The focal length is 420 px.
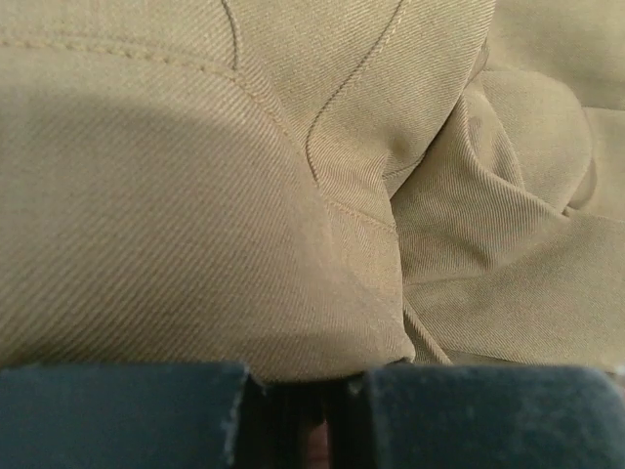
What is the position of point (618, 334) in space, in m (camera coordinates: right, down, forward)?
(0.108, 0.035, 0.144)

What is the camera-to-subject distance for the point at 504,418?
0.03 m

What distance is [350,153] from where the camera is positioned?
0.314 feet

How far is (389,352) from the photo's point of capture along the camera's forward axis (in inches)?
2.84

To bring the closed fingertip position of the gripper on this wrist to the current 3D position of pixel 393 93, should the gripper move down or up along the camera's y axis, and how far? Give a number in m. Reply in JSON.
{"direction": "up", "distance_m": 0.051}

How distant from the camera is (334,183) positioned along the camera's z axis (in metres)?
0.09

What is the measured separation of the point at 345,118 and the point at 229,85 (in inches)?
1.29

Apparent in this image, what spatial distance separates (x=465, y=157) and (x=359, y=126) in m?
0.05

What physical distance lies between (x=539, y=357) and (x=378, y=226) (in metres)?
0.08

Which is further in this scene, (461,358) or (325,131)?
(461,358)

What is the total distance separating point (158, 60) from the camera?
0.06 meters

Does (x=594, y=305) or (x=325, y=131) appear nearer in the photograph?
(x=325, y=131)

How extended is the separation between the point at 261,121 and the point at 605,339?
0.471 feet

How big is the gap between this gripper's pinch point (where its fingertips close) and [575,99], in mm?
138

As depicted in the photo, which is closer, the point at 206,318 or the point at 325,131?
the point at 206,318

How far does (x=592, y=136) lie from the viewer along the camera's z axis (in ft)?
0.62

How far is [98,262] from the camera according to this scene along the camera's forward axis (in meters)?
0.05

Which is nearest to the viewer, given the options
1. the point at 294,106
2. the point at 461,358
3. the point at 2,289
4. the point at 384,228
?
the point at 2,289

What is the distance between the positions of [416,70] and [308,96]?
0.03 meters

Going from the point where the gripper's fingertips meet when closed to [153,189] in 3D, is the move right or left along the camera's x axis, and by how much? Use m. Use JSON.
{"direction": "left", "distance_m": 0.023}

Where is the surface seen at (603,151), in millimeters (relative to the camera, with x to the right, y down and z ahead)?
(135, -38, 191)

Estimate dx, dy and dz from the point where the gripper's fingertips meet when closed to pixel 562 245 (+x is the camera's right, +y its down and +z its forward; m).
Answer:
(0.089, -0.015, 0.001)

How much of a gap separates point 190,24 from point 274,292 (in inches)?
1.62

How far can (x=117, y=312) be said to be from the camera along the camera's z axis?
54 mm

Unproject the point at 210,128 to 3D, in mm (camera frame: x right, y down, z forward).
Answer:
(-14, -15, 61)

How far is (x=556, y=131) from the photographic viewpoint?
0.17 m

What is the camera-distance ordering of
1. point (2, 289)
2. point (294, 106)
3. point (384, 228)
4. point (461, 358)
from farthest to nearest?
point (461, 358)
point (384, 228)
point (294, 106)
point (2, 289)
